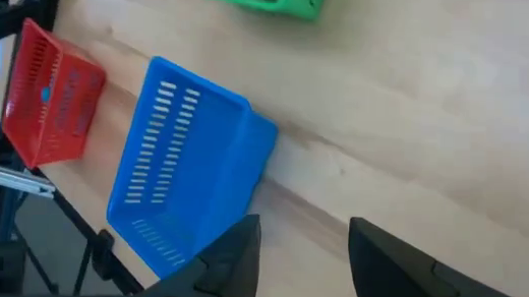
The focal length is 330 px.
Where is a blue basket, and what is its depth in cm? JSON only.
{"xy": [200, 140], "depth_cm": 30.3}
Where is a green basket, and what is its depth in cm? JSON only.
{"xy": [296, 1], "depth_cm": 20.6}
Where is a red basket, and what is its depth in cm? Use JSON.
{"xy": [58, 78], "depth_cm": 35.3}
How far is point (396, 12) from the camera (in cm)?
21.0
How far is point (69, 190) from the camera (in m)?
0.45
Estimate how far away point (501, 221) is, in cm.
17.9
